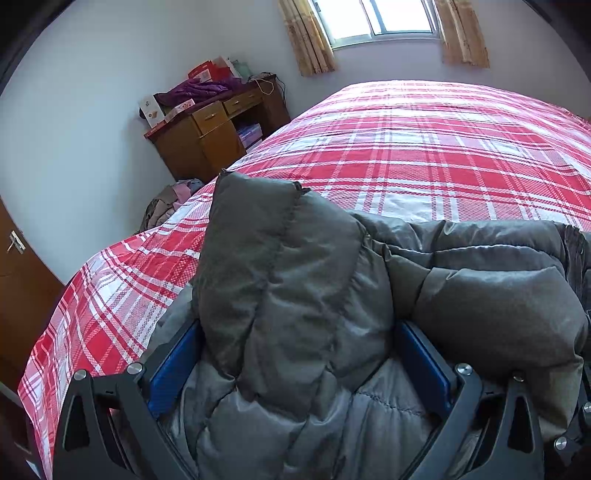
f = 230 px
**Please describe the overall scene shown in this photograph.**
The photograph shows a bedroom with a large bed covered in red and white plaid fabric, and a grey quilted garment held up in the foreground near black gripper jaws. A wooden desk with assorted items on top stands in the corner against pale walls. A window with tan curtains is at the back, and part of a brown door is visible on the left.

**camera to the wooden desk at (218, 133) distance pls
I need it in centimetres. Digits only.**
128.8

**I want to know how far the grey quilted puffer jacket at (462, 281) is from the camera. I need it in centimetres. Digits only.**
7.6

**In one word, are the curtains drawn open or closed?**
Open

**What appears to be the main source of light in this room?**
Daylight from the window

